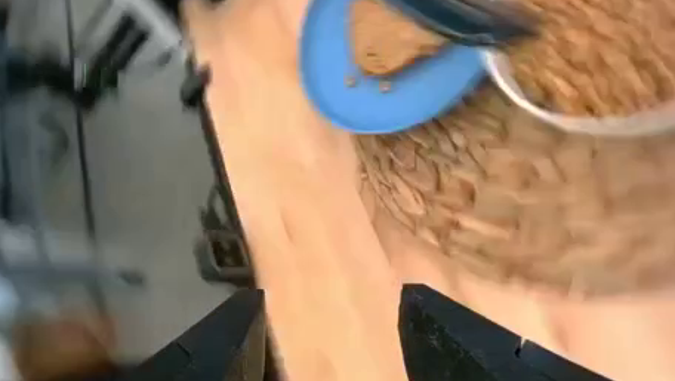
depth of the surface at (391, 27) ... 0.42 m.
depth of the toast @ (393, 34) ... 0.42 m.
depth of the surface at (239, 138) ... 0.55 m.
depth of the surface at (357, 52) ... 0.44 m.
